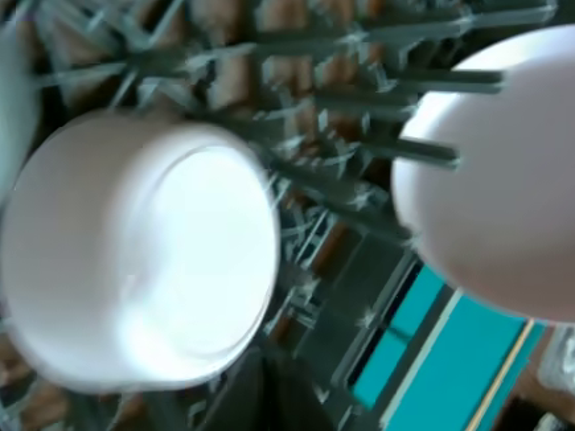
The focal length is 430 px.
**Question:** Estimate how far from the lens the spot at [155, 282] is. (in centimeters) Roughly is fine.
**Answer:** 15 centimeters

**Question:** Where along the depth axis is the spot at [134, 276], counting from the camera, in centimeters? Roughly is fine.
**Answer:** 15 centimeters

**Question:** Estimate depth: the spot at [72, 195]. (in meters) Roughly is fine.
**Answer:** 0.15 meters

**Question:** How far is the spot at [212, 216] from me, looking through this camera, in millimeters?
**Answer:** 166 millimeters

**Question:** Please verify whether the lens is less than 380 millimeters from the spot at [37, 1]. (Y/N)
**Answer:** Y

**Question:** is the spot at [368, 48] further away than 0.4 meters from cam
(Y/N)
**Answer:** N

